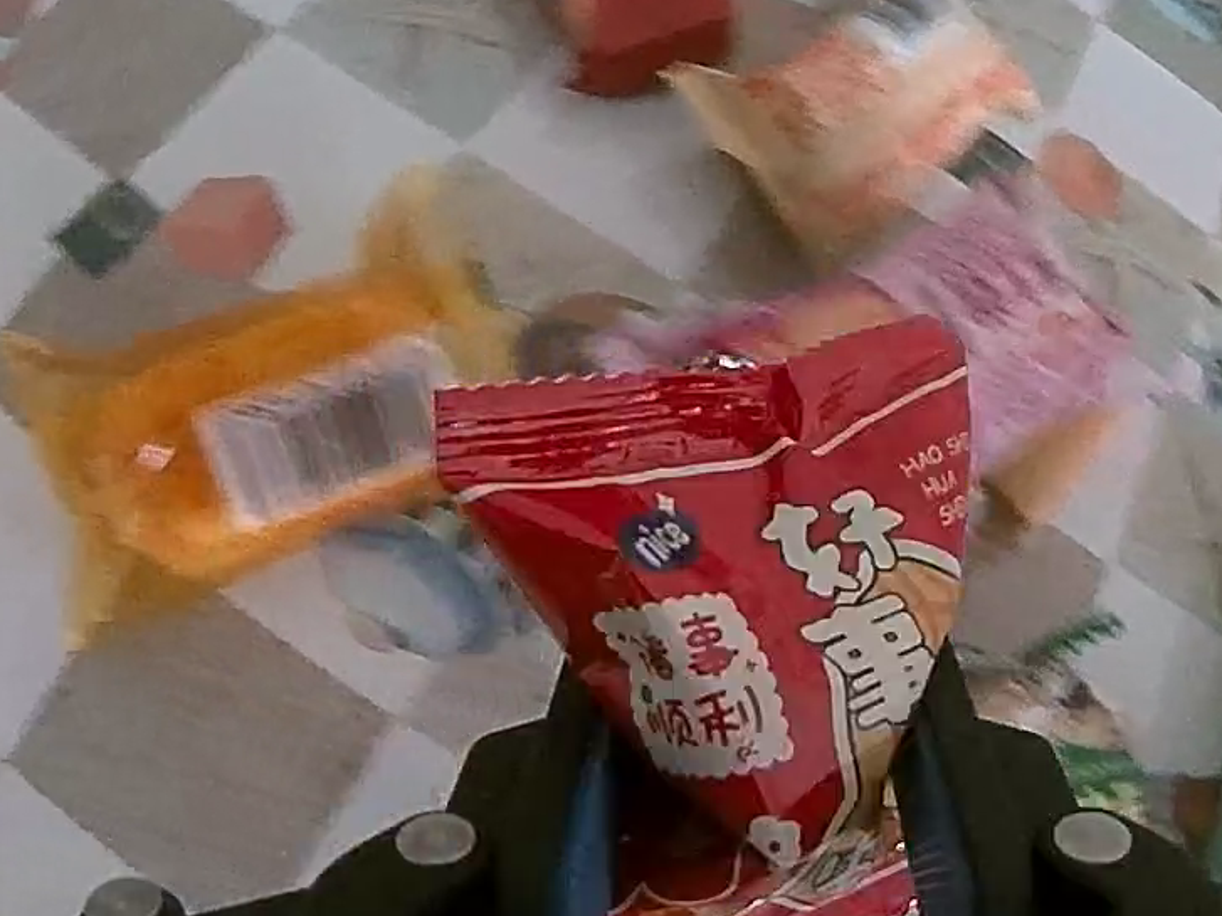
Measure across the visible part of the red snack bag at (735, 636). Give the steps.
True size ≈ 5.2 cm
Opposite edges: (694, 371), (770, 861)
Size in the image = √((770 − 694)² + (861 − 371)²) = 496 px
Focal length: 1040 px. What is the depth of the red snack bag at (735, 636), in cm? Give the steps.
Distance from the camera = focal length × true size ÷ size in the image = 1040 × 5.2 ÷ 496 = 10.9 cm
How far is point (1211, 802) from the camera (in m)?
0.237
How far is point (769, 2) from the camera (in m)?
0.293
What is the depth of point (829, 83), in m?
0.238
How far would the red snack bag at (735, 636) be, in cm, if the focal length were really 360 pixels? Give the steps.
Distance from the camera = focal length × true size ÷ size in the image = 360 × 5.2 ÷ 496 = 3.8 cm
